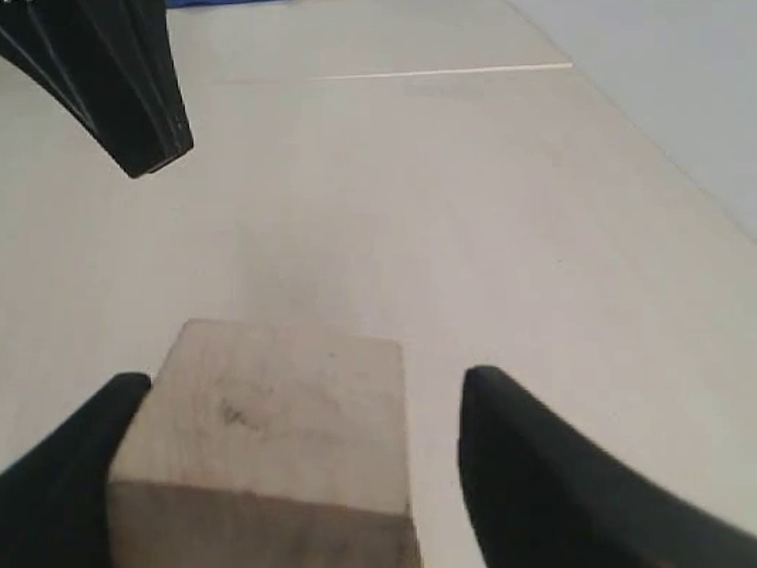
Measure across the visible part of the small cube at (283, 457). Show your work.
Actual size ~ 3.9 cm
Endpoints: (115, 457), (407, 457)
Apparent size = 407 - 115 = 292 px
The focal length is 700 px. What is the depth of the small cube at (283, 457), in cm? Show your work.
Distance = focal length * actual size / apparent size = 700 * 3.9 / 292 = 9.3 cm
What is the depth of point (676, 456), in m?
0.37
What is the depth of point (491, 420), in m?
0.10
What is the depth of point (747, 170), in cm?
52.1
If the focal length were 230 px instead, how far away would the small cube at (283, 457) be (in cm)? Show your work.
Distance = focal length * actual size / apparent size = 230 * 3.9 / 292 = 3.1 cm
